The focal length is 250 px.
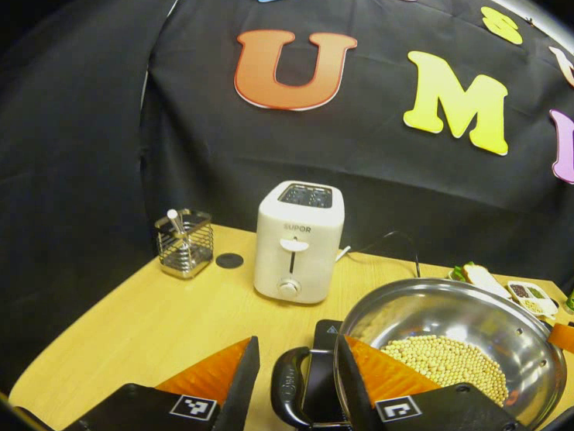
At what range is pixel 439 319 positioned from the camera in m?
0.228

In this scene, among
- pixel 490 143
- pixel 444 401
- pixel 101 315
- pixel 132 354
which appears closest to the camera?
pixel 444 401

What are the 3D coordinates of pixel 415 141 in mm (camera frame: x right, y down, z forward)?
(313, -217, 532)

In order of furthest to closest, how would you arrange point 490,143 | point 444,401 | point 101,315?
1. point 490,143
2. point 101,315
3. point 444,401

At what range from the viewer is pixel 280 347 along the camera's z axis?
0.252m

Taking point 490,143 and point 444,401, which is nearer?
point 444,401

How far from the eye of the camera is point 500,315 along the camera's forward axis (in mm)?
191

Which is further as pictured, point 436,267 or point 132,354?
point 436,267

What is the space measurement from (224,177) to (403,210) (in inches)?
17.94

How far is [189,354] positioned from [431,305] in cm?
28.5

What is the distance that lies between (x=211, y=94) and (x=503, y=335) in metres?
0.766

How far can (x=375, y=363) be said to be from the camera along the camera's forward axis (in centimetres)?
10.3

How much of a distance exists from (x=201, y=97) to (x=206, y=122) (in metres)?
0.081

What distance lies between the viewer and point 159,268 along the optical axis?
0.373 metres

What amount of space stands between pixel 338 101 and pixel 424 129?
22.7cm

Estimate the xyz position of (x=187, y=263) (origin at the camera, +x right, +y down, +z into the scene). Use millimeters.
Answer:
(-154, 82, 354)

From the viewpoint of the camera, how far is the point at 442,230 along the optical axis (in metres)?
0.577

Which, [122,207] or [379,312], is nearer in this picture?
[379,312]

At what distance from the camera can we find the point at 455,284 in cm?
23.0

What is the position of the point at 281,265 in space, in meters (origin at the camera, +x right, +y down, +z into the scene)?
(-0.007, 0.072, 0.310)

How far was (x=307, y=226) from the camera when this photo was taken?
0.290 m

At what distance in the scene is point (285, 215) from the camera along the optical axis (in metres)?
0.292

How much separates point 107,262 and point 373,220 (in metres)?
0.702
